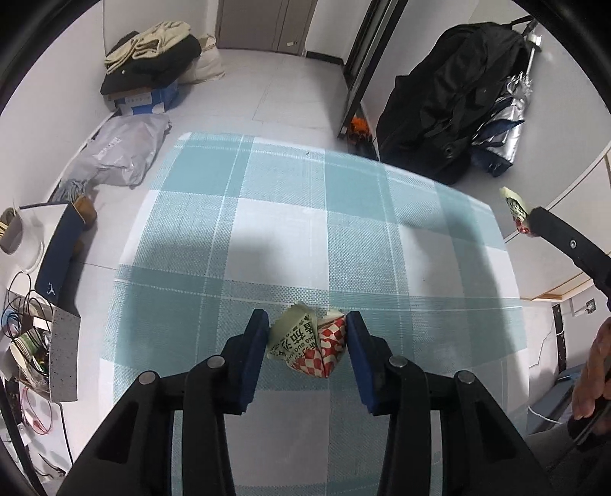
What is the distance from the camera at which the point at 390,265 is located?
0.187 m

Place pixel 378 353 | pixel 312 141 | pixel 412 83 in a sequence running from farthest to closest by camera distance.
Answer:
pixel 312 141, pixel 412 83, pixel 378 353

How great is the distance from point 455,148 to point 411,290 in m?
0.312

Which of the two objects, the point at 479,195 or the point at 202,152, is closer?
the point at 202,152

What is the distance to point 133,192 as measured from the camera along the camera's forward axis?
1.999 feet

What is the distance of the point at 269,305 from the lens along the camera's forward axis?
0.151 metres

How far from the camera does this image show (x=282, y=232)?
176 mm

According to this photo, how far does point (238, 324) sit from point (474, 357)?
0.212 metres

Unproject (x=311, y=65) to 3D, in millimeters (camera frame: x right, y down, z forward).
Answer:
(56, -1603, 1437)

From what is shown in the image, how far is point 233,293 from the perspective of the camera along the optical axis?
148mm

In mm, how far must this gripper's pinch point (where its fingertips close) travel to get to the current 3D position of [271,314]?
28

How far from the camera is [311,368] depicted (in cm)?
10.2

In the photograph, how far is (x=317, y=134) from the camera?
935 millimetres

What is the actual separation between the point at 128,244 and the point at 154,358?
87mm

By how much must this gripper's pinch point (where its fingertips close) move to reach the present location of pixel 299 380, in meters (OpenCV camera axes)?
(-0.003, 0.041, 0.004)

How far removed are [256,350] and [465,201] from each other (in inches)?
12.46

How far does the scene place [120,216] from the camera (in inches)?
22.23

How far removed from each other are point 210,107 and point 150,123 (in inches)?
14.59

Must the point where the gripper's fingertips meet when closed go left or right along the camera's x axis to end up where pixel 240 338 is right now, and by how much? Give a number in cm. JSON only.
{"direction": "left", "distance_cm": 2.6}

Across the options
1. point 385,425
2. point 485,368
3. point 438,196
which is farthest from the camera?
point 438,196

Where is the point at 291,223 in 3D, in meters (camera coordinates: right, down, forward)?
(-0.010, -0.029, 0.181)

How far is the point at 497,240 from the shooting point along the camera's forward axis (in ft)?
0.815

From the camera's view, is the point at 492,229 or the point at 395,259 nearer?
the point at 395,259

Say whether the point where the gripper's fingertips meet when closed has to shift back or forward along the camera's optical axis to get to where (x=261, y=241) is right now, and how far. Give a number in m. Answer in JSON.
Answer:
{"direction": "forward", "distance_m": 0.039}

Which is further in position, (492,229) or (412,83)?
(412,83)

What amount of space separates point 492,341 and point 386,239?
16.5 cm

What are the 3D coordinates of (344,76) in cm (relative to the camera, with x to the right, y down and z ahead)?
(31.6, -146.9, 143.3)
